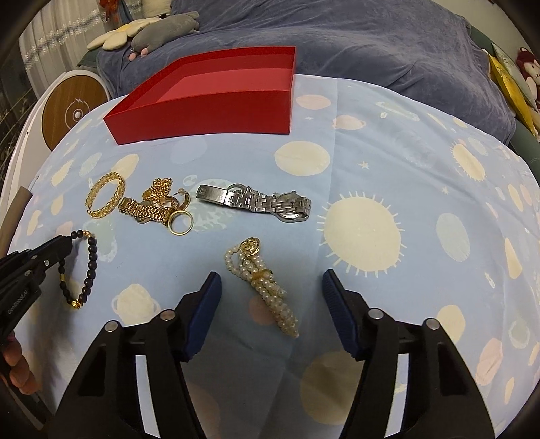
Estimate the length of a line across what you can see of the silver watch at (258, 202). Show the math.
True size ≈ 8.6 cm
Endpoints: (197, 194), (310, 209)
Size in pixels = √((310 - 197)² + (209 - 194)²) = 114 px
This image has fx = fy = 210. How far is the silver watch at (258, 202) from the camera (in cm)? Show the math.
Distance from the camera = focal length · true size / size in pixels = 210 · 8.6 / 114 = 15.8 cm
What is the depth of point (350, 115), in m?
0.216
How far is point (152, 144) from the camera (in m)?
0.209
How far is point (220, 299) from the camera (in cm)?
11.9
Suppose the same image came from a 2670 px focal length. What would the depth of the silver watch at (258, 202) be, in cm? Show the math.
Distance from the camera = focal length · true size / size in pixels = 2670 · 8.6 / 114 = 201.4 cm
